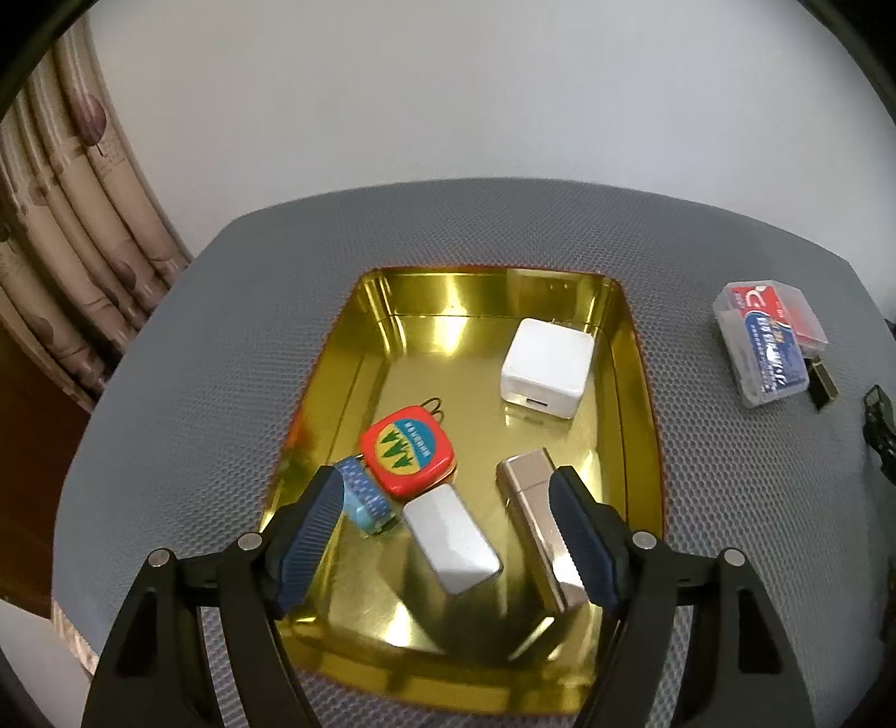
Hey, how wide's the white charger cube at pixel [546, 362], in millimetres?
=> 48 millimetres
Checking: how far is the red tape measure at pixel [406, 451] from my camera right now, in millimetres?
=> 178 millimetres
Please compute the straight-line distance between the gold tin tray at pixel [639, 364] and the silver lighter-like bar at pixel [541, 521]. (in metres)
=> 0.098 metres
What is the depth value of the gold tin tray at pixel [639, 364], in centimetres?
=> 16.6 centimetres
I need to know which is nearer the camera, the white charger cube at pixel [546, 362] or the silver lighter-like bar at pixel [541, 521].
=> the silver lighter-like bar
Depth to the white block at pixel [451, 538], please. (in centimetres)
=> 15.5 centimetres
